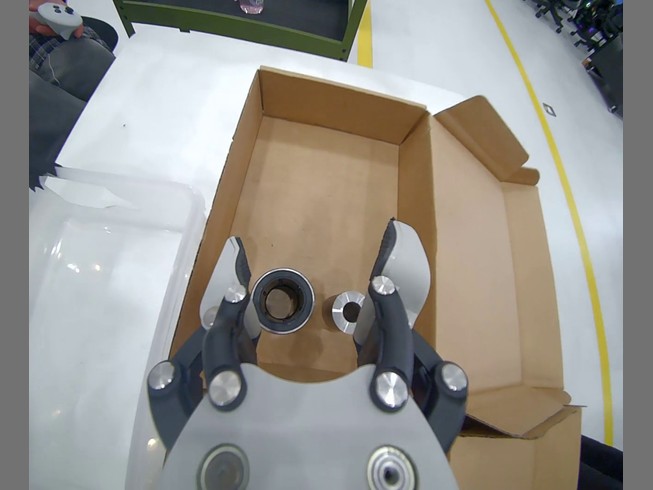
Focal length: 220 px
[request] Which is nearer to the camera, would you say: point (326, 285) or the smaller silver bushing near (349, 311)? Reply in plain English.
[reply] The smaller silver bushing near (349, 311).
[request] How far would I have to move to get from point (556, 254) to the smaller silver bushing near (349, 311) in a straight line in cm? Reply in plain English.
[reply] Close to 153.4 centimetres.
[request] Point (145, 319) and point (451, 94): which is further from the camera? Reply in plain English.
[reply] The more distant is point (451, 94).
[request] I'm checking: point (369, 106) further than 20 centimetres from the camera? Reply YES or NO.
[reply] YES
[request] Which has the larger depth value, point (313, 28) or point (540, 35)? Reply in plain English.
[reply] Probably point (540, 35).
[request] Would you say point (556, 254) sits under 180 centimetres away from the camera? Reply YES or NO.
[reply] YES
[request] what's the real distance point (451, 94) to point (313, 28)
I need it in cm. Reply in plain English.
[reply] It's about 55.6 centimetres.
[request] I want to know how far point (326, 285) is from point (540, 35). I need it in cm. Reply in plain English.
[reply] I get 366.6 centimetres.
